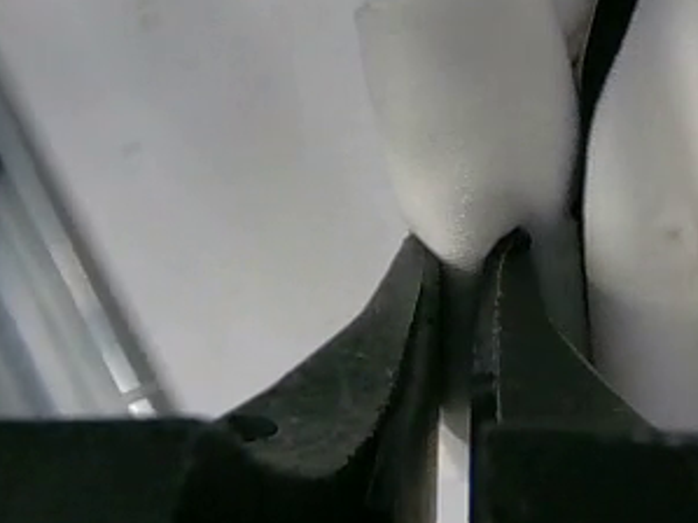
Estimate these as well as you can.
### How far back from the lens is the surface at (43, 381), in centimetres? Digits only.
35.2

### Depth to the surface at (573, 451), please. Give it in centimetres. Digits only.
3.4

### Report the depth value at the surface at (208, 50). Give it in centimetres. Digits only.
22.4

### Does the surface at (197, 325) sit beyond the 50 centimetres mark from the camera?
no

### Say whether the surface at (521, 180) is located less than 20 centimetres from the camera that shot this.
yes

